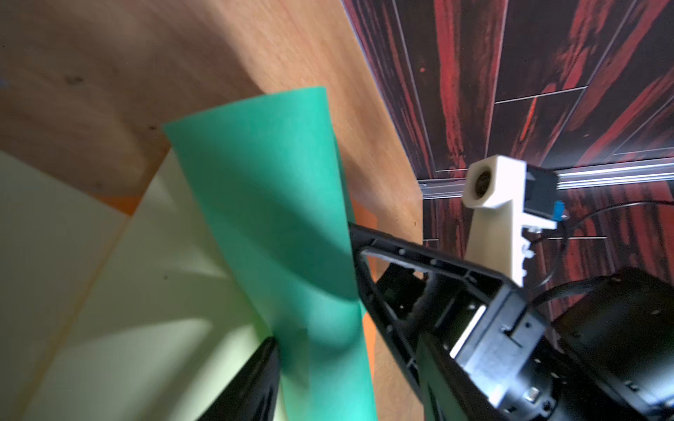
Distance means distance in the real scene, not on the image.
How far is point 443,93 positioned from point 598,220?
0.467 meters

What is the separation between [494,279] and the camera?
118mm

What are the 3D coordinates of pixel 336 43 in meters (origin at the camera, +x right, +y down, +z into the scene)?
(-0.008, -0.142, 0.211)

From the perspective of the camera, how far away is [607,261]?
492 mm

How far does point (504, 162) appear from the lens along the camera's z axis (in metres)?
0.138

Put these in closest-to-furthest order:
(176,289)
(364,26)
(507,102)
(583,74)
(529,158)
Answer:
(176,289), (364,26), (583,74), (507,102), (529,158)

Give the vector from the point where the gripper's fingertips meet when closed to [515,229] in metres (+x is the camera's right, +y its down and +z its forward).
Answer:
(0.093, -0.042, 0.035)

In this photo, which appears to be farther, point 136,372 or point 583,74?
point 583,74

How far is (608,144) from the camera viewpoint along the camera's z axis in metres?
0.452

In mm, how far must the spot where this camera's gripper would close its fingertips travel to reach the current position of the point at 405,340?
34

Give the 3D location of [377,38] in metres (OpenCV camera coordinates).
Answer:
(0.040, -0.209, 0.301)

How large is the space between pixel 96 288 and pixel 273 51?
131 millimetres

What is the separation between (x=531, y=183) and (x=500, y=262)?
45 mm

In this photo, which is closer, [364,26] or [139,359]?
[139,359]

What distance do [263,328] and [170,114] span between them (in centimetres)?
9.6

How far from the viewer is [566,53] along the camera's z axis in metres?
0.292

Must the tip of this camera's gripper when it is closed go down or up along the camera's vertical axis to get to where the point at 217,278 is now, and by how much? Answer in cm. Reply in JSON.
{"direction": "up", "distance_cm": 2.5}

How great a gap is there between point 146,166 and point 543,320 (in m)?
0.173

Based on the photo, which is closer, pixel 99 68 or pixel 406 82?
pixel 99 68

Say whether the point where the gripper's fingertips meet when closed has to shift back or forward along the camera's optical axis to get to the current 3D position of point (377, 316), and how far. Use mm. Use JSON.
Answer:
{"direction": "forward", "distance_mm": 24}

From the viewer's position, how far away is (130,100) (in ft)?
0.244

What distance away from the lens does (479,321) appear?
0.103 meters

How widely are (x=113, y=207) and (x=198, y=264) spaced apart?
0.031 m

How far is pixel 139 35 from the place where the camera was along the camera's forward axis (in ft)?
0.254

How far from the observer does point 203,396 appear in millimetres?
90

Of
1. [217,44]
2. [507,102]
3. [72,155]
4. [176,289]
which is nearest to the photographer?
[72,155]

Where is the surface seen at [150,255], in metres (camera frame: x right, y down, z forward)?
(-0.064, 0.013, 0.077)
